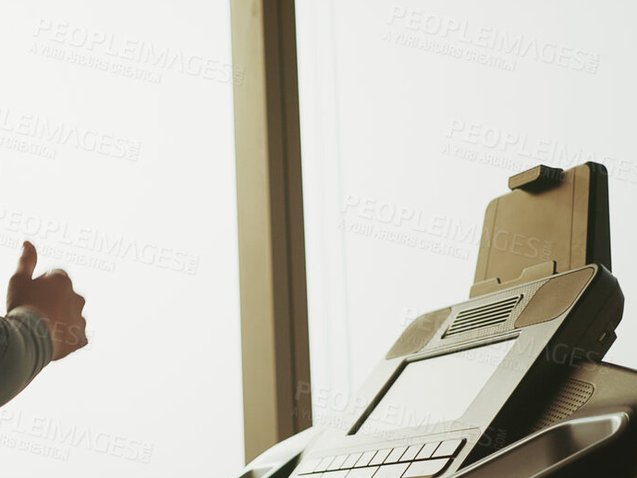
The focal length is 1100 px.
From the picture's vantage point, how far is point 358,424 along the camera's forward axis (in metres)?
1.26

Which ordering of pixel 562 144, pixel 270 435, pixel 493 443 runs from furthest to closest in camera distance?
pixel 562 144
pixel 270 435
pixel 493 443

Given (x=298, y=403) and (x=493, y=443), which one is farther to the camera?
(x=298, y=403)

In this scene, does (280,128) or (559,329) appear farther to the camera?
(280,128)

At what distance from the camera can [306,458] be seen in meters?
1.25

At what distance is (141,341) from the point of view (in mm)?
2385

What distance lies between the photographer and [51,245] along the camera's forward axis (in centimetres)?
228

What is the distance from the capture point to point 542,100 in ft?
9.87

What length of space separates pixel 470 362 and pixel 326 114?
1629 mm

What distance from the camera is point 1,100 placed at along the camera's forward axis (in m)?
2.30

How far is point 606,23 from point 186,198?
1296 mm

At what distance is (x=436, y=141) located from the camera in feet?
9.37

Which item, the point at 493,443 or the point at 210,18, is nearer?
the point at 493,443

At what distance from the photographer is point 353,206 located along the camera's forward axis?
8.95ft

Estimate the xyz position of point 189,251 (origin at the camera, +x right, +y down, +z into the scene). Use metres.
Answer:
(-0.29, 0.03, 2.52)

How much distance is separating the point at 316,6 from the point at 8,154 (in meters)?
0.92

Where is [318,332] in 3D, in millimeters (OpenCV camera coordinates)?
(-4, 217, 2610)

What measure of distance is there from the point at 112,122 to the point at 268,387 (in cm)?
69

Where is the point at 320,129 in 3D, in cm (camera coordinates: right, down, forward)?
(0, -26, 274)

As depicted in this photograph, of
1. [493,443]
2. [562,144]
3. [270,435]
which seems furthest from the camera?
[562,144]

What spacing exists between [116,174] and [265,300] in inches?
17.6

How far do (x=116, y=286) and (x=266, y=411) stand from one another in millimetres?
447

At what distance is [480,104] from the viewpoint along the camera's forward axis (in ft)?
9.61
